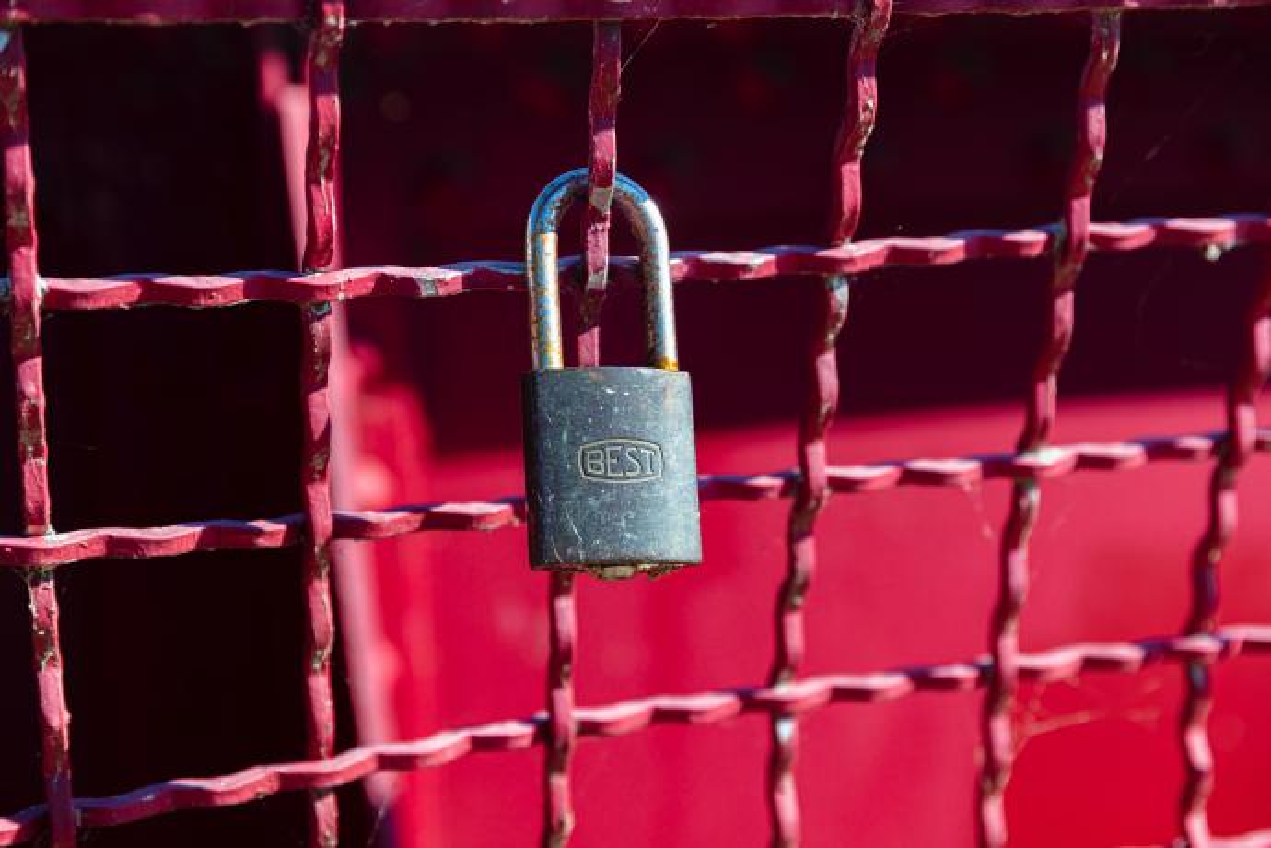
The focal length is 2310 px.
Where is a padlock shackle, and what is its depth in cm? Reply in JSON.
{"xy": [551, 270], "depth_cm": 52.2}
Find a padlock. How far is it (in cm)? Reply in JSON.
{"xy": [606, 417], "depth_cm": 50.9}
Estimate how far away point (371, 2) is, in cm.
51.5
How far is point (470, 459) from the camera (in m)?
0.668
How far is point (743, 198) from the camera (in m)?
0.679
